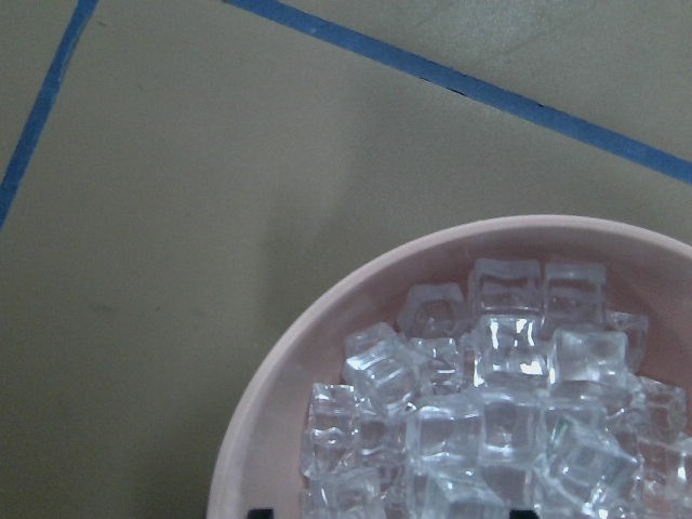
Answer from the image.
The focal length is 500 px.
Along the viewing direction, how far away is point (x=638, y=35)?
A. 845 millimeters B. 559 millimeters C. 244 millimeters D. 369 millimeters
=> C. 244 millimeters
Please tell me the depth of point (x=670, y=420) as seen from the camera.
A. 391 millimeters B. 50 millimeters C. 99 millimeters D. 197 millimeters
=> D. 197 millimeters
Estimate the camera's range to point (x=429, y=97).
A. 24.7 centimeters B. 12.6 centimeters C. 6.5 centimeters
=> A. 24.7 centimeters
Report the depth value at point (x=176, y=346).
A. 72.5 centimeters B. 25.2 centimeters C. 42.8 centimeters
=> B. 25.2 centimeters
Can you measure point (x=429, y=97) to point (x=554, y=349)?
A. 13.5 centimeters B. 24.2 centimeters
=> A. 13.5 centimeters
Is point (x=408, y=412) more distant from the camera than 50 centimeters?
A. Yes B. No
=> B. No
